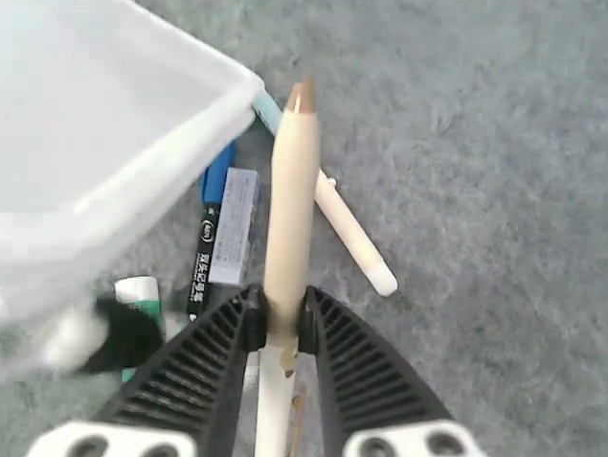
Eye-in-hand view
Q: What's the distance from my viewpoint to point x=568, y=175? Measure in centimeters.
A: Maybe 23 centimeters.
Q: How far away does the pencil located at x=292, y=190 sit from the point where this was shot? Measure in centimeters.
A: Roughly 10 centimeters.
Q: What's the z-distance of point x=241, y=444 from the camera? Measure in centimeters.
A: Depth: 20 centimeters.
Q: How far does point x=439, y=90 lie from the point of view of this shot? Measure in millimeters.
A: 250 millimeters, roughly.
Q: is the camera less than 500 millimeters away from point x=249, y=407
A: yes
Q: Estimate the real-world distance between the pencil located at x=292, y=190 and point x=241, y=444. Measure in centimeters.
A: I'd say 15 centimeters.
